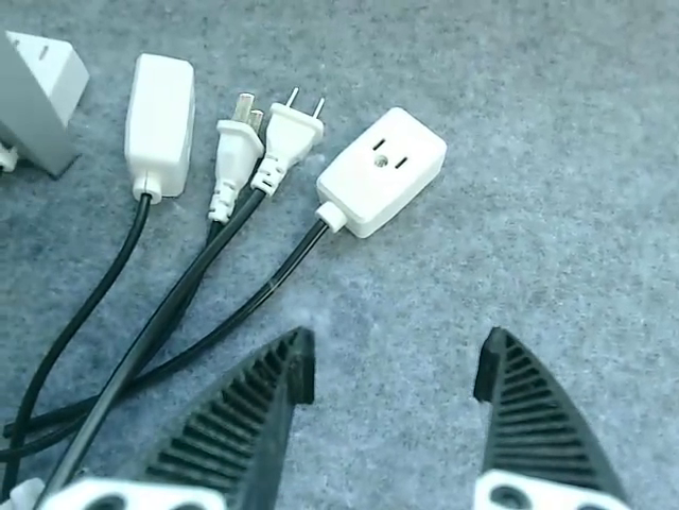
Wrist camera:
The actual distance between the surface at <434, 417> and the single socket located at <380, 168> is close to 9 centimeters.
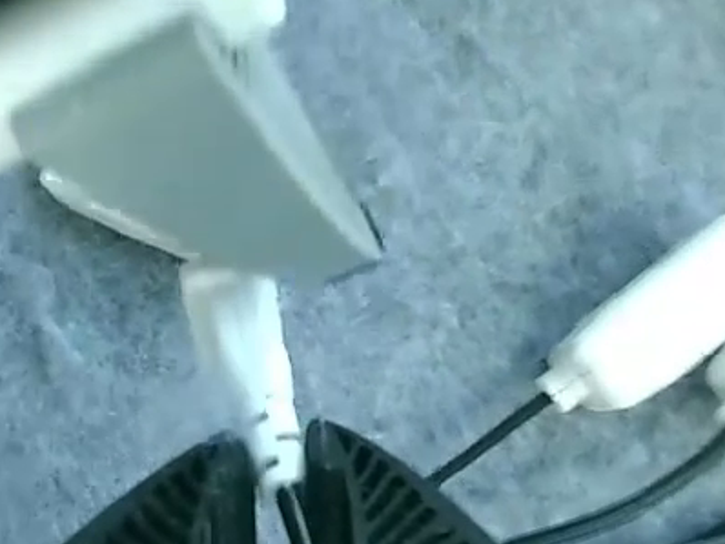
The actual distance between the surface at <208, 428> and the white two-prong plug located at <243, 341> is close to 7 centimeters.
